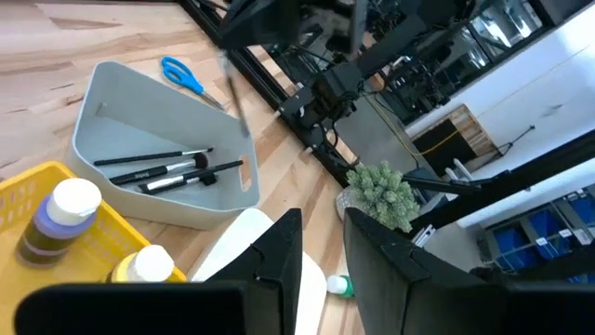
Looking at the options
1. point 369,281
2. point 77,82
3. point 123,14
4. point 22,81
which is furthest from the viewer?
point 123,14

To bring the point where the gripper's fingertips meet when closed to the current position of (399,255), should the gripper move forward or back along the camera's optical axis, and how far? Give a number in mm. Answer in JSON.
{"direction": "back", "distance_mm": 40}

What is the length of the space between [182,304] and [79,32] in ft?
1.68

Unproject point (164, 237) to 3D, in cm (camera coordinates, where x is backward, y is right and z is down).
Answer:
(-33.8, -15.3, 7.6)

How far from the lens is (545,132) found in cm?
369.1

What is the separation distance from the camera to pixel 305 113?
669 millimetres

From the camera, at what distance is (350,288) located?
47.9cm

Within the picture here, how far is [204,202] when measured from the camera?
1.312 ft

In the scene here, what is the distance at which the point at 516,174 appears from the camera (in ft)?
1.91

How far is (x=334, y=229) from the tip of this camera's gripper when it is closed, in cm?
49.8

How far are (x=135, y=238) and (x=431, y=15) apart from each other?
579 millimetres

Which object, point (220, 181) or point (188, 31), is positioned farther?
point (188, 31)

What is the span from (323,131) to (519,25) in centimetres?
427.4

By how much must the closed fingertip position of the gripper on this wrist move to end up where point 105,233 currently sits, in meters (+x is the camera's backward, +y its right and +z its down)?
(-0.154, -0.182, 0.036)

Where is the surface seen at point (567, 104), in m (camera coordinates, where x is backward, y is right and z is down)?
(-3.518, 3.169, -0.779)

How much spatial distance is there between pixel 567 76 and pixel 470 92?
0.98 m

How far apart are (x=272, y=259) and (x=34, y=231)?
0.23 meters

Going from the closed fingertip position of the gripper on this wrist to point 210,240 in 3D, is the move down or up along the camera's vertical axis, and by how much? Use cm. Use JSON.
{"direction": "down", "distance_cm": 6.9}

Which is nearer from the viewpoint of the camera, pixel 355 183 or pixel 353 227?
pixel 353 227

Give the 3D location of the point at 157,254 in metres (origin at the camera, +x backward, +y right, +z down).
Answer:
(-0.218, -0.103, 0.061)

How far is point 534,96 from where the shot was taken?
3651 millimetres

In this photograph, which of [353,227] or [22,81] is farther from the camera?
[22,81]

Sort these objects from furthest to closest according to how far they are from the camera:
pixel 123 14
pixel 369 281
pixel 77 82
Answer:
pixel 123 14 → pixel 77 82 → pixel 369 281

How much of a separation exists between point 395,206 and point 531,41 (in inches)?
169.37

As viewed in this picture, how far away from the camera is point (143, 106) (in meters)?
0.36

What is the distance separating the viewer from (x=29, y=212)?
25.5 centimetres

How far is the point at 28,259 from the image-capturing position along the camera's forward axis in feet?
0.76
